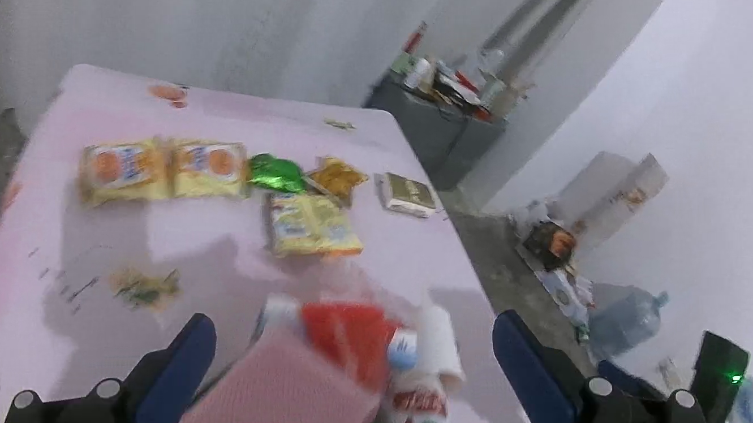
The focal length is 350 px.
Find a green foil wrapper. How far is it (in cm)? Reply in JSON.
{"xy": [270, 173], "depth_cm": 39.5}
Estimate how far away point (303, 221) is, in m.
0.36
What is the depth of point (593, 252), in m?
1.47
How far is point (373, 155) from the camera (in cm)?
56.3
